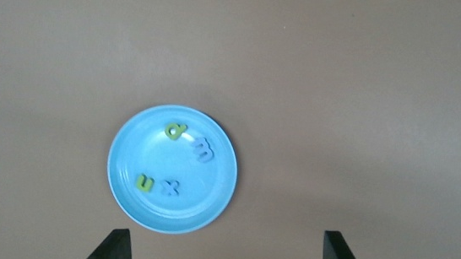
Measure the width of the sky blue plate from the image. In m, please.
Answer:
0.202
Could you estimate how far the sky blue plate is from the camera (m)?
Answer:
0.523
